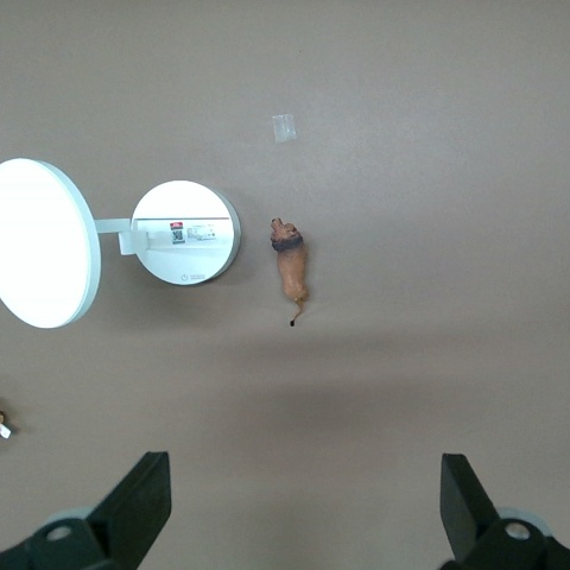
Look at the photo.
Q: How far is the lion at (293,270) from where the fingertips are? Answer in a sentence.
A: The straight-line distance between the gripper tips and the lion at (293,270) is 0.353 m.
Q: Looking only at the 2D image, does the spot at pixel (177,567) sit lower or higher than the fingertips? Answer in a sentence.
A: In the 2D image, the spot at pixel (177,567) appears lower than the fingertips.
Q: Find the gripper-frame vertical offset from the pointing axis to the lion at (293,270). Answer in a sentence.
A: The up/down offset of the lion at (293,270) from the tool axis, in the gripper's own frame, is 0.054 m up.
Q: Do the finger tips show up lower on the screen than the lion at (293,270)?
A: Yes.
